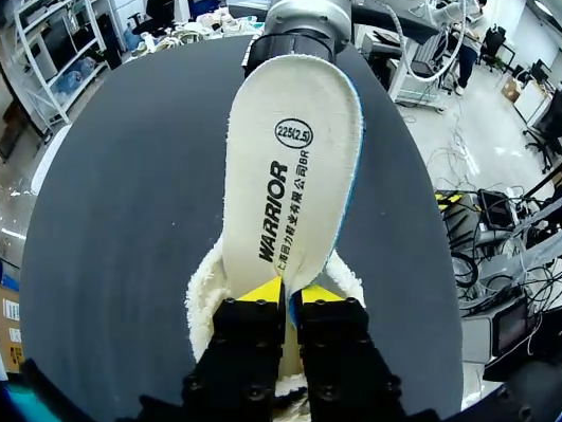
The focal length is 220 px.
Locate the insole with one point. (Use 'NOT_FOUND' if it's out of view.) (x=290, y=152)
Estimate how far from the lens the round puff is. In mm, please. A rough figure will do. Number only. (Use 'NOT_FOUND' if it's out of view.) NOT_FOUND
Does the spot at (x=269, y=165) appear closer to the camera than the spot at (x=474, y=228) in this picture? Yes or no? yes
